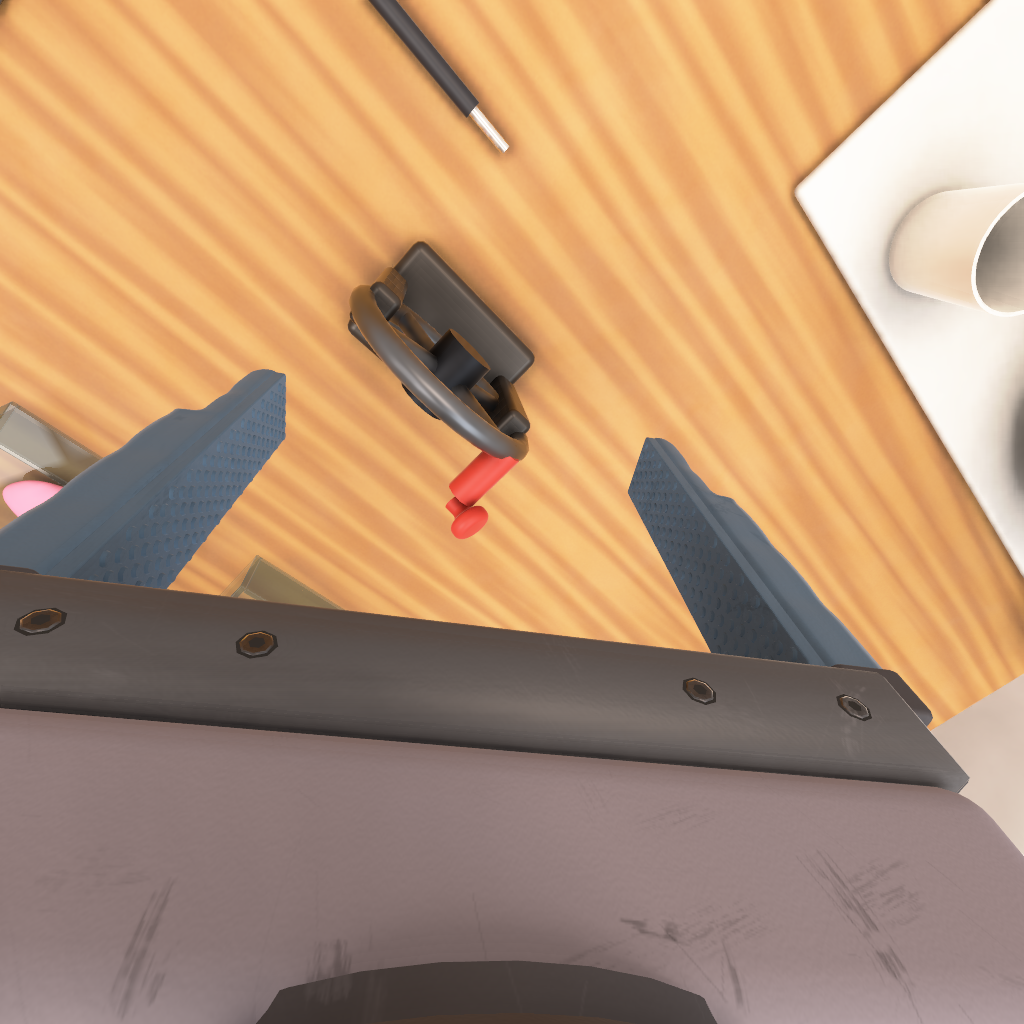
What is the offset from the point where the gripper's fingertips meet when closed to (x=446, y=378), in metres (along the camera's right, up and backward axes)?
(-0.016, 0.037, -0.066)

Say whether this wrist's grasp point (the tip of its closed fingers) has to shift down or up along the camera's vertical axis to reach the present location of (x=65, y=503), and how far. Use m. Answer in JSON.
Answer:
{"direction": "down", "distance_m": 0.026}

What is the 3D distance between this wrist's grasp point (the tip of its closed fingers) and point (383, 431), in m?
0.193

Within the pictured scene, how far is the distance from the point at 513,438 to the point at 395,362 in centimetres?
7.7

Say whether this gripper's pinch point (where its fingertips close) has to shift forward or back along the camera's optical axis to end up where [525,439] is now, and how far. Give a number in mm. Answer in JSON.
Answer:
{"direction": "forward", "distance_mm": 88}

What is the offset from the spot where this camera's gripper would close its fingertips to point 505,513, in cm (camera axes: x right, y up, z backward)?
(1.1, -2.9, -21.9)

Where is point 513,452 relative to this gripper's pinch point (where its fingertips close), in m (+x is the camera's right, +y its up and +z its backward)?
(0.016, 0.001, -0.059)

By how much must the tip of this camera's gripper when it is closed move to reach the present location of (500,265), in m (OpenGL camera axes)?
(0.009, 0.122, -0.136)

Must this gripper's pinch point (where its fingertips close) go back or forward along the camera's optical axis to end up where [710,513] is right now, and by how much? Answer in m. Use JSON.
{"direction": "back", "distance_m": 0.046}

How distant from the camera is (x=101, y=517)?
10.1cm

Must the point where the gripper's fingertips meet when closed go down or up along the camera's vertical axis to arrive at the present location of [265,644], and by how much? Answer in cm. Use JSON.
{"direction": "down", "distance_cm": 4.4}

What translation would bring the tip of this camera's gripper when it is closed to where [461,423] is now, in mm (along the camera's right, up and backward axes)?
(-6, 10, -32)

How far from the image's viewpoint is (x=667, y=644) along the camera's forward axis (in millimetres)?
509

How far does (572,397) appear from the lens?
387 millimetres

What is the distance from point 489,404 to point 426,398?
0.086m

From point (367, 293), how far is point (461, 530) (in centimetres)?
11.5

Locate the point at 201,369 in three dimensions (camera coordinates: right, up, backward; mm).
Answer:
(-193, 89, -350)

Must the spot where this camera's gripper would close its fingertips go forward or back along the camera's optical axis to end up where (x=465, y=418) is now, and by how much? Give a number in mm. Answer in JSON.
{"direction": "forward", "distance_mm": 32}

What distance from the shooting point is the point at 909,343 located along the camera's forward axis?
0.389 m

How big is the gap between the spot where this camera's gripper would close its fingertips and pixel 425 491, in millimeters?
208
